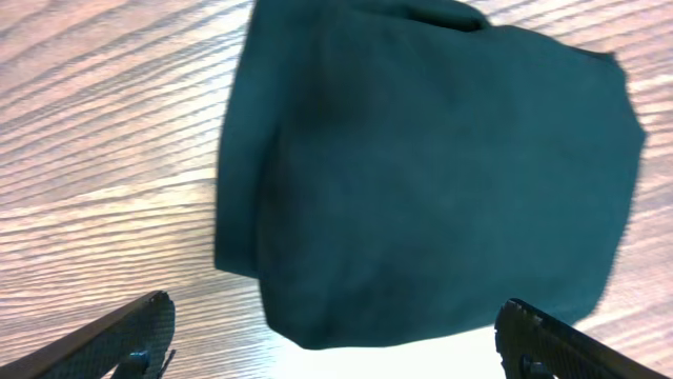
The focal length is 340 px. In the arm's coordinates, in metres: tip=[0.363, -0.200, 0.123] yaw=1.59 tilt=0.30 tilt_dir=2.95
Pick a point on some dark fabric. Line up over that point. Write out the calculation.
Dark fabric: pixel (433, 136)
Where the gripper would land: (324, 218)
Error right in the image ≈ 0.064 m
Error up in the image ≈ 0.049 m
Image right, in the arm's axes = (cos(yaw), sin(yaw)) = (cos(1.59), sin(1.59)) = (-0.019, 1.000)
Image up, in the arm's axes = (-sin(yaw), cos(yaw)) = (-1.000, -0.019)
Move = error right × image right + error up × image up = 0.064 × (-0.019, 1.000) + 0.049 × (-1.000, -0.019) = (-0.050, 0.063) m
Target = tip + move = (0.363, -0.200) + (-0.050, 0.063) = (0.313, -0.137) m
Length of the move = √((-0.050)² + 0.063²) = 0.080 m
Lined up already (within 0.02 m)? 0.080 ≥ 0.02, so no
